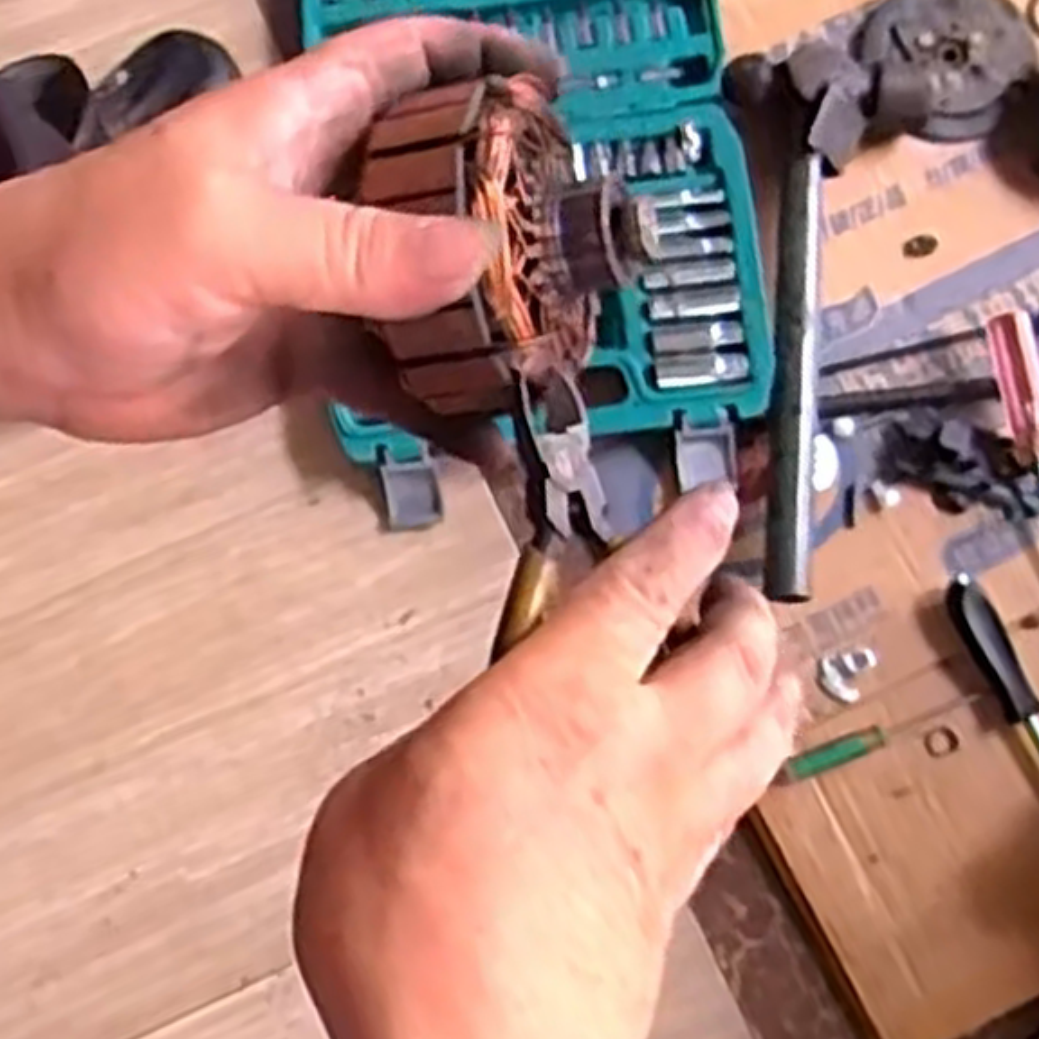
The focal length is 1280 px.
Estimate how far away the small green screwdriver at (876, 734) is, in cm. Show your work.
Edges: (775, 780), (978, 693)
Real size parallel to the image plane ≈ 11.9 cm
Size in pixels = √((978 - 775)² + (780 - 693)²) = 221 px
Distance from the camera = focal length · real size / size in pixels = 1280 · 11.9 / 221 = 68.9 cm
